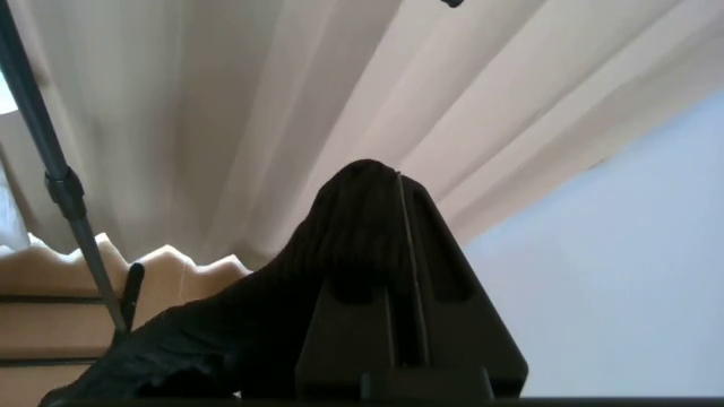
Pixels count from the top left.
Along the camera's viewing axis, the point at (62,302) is 1007 mm out.
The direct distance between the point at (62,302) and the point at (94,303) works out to 74 mm.
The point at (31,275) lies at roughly 1002 mm from the camera.
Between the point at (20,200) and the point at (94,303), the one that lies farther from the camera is the point at (94,303).
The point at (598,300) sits 735 mm from the camera.
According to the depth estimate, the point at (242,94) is 645 mm from the camera.
